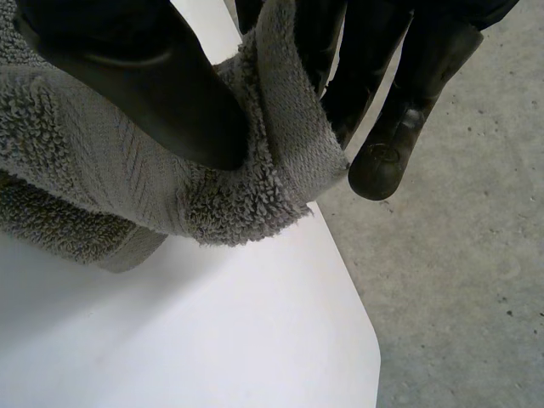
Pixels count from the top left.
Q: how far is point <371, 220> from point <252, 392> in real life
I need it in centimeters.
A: Just about 39.3 centimeters.
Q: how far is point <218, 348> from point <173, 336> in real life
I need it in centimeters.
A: Just about 4.2 centimeters.
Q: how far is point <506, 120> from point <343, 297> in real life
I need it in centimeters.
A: Just about 34.9 centimeters.
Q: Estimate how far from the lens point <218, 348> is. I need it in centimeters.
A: I'd say 22.9 centimeters.
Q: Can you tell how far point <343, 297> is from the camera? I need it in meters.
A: That's 0.512 meters.
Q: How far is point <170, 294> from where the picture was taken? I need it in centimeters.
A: 21.1 centimeters, roughly.
